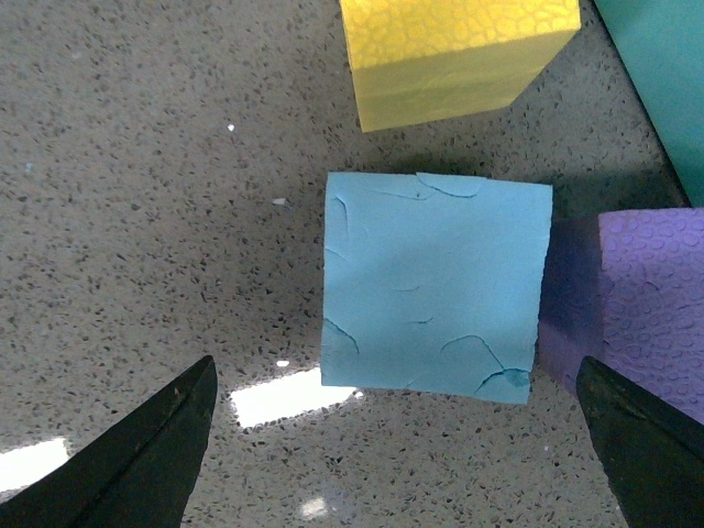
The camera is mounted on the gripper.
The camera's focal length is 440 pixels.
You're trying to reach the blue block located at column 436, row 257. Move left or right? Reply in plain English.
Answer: I'm going with right.
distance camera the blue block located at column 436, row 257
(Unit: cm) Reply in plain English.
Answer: Looks like 11.6 cm.
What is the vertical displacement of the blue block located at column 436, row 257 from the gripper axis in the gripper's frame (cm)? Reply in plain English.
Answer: Roughly 1.4 cm up.
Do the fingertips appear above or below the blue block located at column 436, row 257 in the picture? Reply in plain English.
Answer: In the picture, the fingertips are below the blue block located at column 436, row 257.
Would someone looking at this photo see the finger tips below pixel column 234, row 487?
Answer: No.
